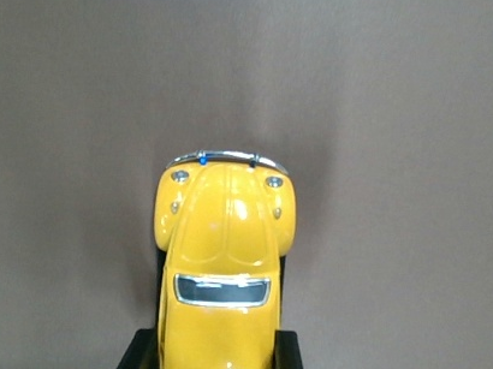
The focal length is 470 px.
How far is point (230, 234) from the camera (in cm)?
14.5
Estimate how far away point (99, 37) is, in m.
0.157
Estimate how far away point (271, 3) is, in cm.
15.9
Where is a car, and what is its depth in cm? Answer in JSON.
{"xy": [219, 295], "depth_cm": 14.3}
